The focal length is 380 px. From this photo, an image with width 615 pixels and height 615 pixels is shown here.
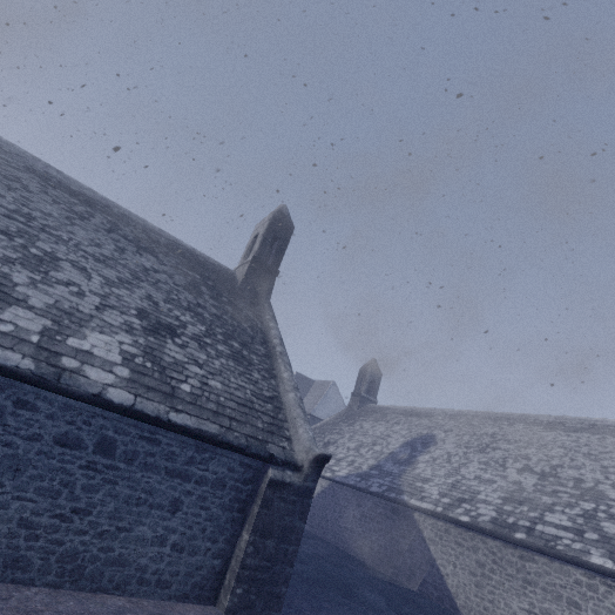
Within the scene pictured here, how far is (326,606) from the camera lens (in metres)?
8.87

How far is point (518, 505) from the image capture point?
43.4ft

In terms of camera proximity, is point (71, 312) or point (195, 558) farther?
point (71, 312)

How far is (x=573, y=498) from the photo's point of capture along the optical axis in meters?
12.7

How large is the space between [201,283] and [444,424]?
17.1m

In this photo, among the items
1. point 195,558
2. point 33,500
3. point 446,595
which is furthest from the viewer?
point 446,595

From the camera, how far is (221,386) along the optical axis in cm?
873

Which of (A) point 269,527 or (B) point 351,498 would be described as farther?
(B) point 351,498

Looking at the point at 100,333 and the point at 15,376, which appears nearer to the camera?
the point at 15,376

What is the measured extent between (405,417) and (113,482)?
21.7m

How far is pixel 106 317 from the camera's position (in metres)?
8.17

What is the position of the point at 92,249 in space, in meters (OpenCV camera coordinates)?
(-5.61, -1.48, 10.00)

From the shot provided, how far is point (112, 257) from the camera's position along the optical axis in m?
10.3

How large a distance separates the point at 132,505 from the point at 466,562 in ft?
39.5

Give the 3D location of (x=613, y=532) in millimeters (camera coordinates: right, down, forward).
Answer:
(9192, 6780, 10800)

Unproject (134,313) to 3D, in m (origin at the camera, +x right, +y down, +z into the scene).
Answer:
(-4.06, 0.19, 8.90)

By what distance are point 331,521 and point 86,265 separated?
54.4 ft

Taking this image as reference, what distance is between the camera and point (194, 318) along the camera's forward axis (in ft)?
34.3

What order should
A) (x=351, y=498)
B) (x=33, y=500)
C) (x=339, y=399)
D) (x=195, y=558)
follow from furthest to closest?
(x=339, y=399) → (x=351, y=498) → (x=195, y=558) → (x=33, y=500)

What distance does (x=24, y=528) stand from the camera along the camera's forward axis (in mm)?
5666

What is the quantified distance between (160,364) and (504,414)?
19746mm

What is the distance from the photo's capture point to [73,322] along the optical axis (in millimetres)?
7446

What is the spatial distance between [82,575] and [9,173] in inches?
407
